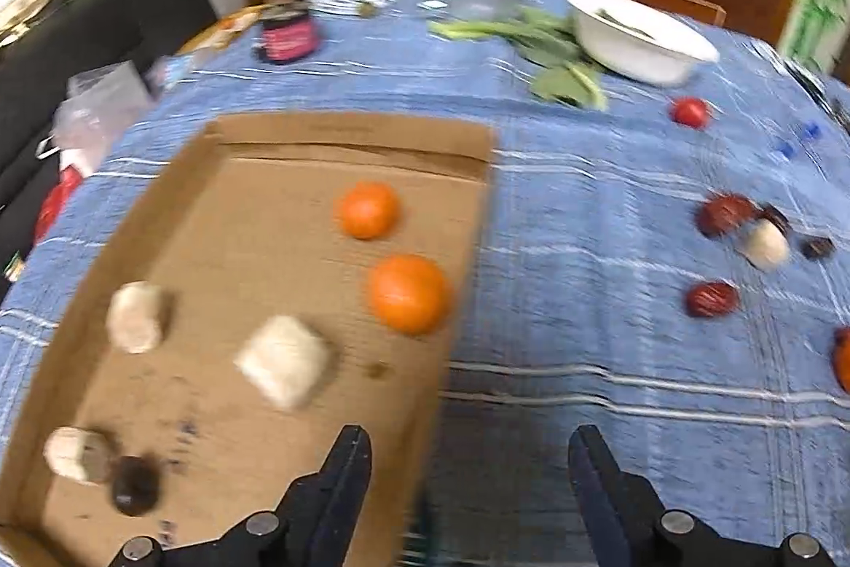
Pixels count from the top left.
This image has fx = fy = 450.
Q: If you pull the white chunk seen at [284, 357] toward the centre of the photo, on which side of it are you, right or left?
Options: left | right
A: right
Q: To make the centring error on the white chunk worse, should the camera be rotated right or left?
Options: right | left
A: right
